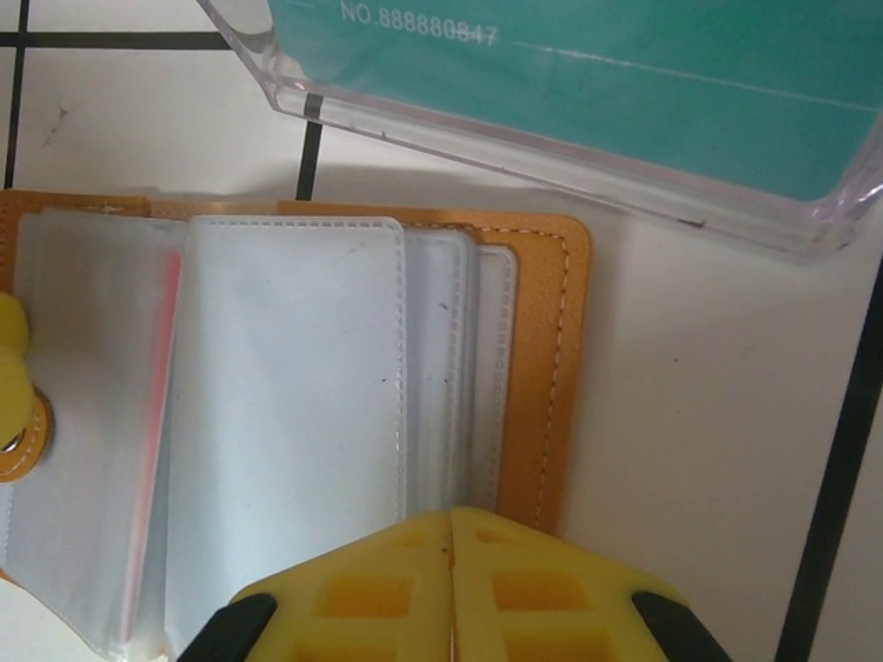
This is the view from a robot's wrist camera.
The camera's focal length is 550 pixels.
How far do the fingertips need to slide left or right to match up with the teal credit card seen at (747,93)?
3.3 centimeters to the right.
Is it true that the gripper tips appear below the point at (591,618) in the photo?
No.
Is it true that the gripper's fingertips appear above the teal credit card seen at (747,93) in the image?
No.
